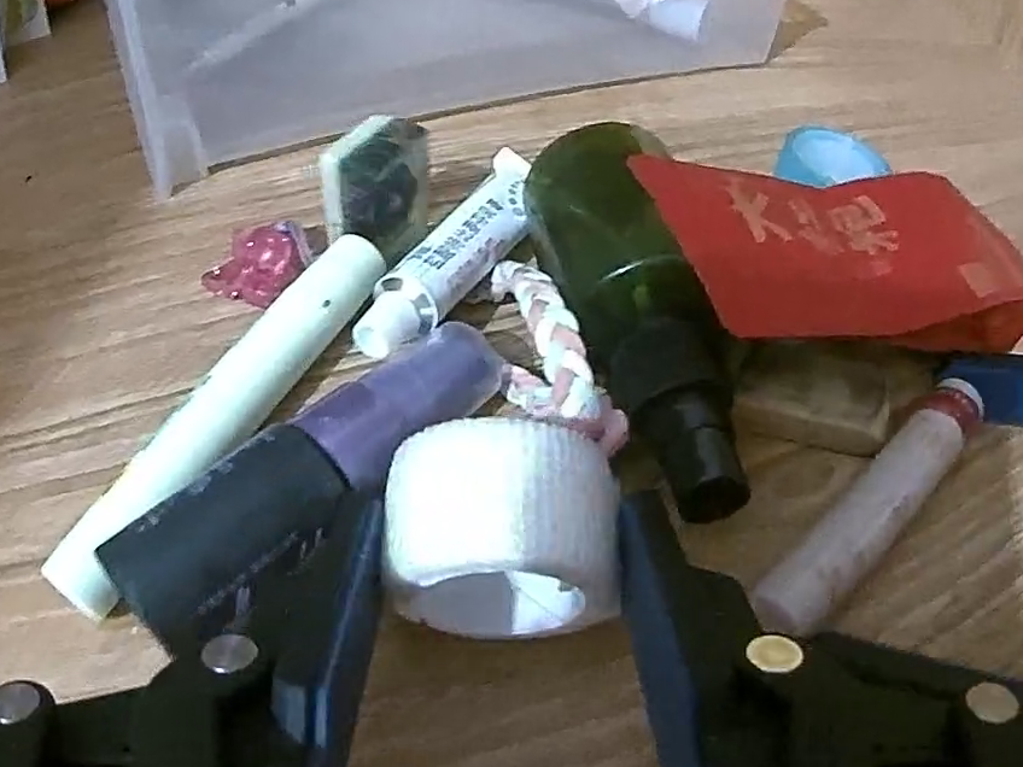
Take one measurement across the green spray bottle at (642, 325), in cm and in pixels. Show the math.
Physical span ≈ 2.5 cm
Opposite edges: (588, 344), (709, 303)
Apparent span = √((709 − 588)² + (344 − 303)²) = 128 px
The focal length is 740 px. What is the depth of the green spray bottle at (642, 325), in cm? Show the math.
Depth = focal length × physical span / apparent span = 740 × 2.5 / 128 = 14.5 cm
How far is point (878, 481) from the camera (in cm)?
14.0
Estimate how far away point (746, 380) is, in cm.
16.2
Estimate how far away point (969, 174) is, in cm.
25.3
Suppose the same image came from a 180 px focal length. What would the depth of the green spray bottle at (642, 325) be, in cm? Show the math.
Depth = focal length × physical span / apparent span = 180 × 2.5 / 128 = 3.5 cm
